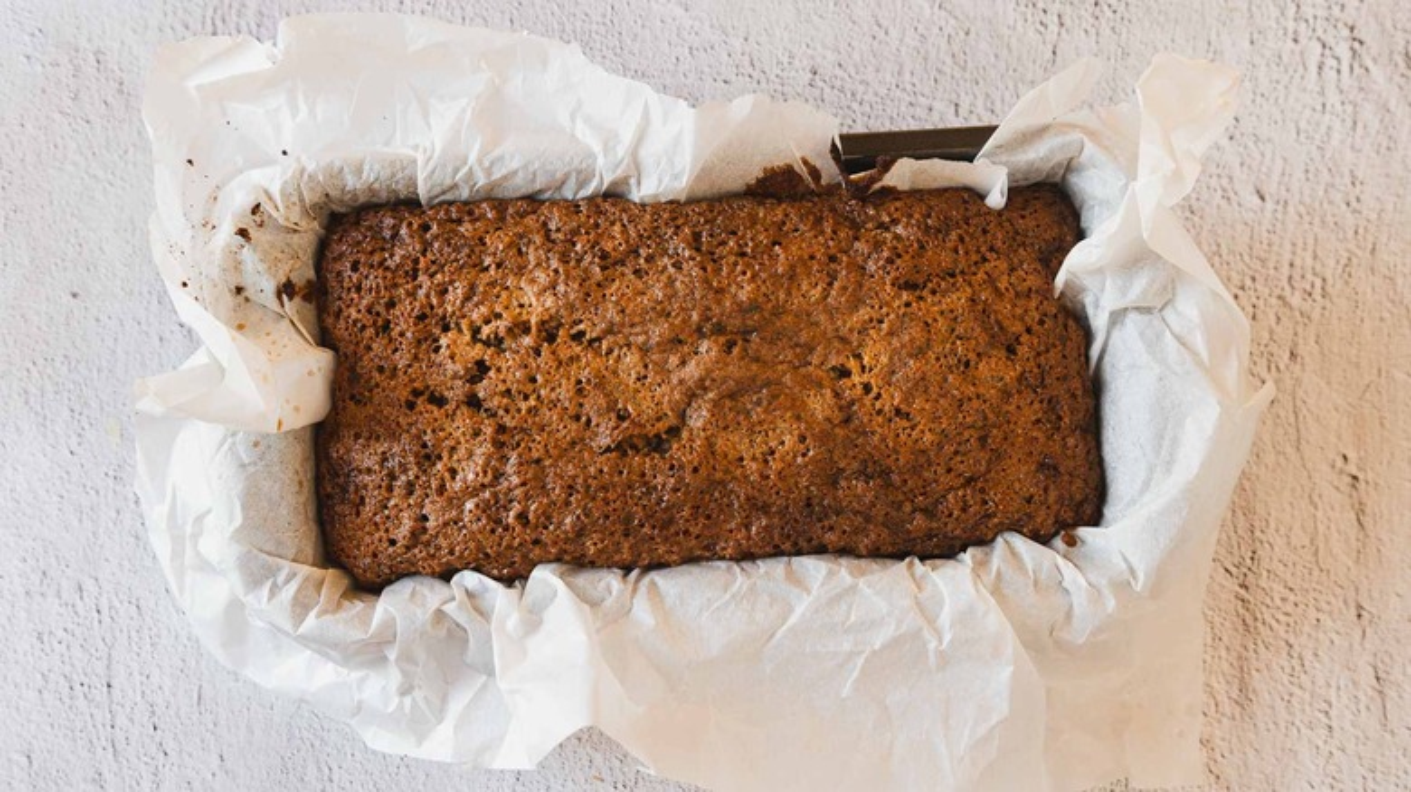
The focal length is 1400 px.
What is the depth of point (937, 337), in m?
0.407
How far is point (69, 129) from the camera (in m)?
0.477
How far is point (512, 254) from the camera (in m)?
0.411
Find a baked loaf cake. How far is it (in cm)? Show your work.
Pixel: (697, 382)
Endpoints: (333, 393), (1082, 366)
Span in pixels = √((1082 - 333)² + (393 - 366)²) = 749 px
Physical span ≈ 22.0 cm
Distance = focal length · physical span / span in pixels = 1400 · 22.0 / 749 = 41.1 cm
